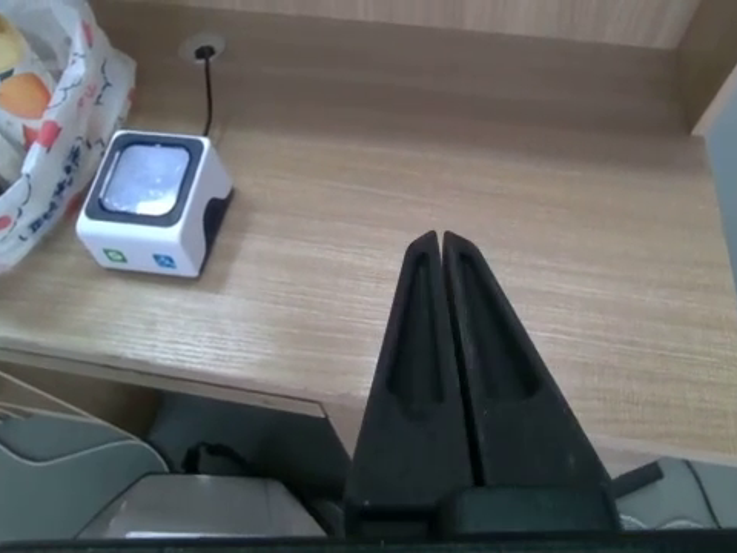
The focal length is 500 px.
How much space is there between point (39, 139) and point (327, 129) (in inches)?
10.20

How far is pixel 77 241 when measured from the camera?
1.589ft

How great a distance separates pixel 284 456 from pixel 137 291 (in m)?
0.703

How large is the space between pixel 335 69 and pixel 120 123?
0.241 metres

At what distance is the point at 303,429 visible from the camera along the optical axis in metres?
1.082

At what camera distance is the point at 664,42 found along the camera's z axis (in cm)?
56.8

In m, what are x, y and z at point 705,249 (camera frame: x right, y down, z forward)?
(0.311, -0.025, 0.446)

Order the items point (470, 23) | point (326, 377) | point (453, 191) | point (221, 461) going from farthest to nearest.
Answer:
point (221, 461) → point (470, 23) → point (453, 191) → point (326, 377)

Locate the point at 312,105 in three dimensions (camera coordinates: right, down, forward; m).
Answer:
(-0.061, -0.189, 0.561)

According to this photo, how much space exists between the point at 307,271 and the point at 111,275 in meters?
0.177

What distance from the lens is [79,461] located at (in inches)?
42.67

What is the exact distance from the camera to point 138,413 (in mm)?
1092

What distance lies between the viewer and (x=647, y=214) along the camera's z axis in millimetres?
465

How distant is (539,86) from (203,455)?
94.6 cm

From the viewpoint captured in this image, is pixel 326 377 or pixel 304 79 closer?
pixel 326 377

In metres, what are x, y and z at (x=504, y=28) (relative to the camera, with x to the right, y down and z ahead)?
(0.166, -0.302, 0.603)

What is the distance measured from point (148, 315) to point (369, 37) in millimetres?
419

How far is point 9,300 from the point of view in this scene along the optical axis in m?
0.455

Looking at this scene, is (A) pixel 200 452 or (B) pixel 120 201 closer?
(B) pixel 120 201

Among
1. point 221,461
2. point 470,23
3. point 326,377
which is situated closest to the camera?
point 326,377

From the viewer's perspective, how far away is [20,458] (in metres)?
1.097

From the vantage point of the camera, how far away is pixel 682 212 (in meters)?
0.466

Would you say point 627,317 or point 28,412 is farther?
point 28,412
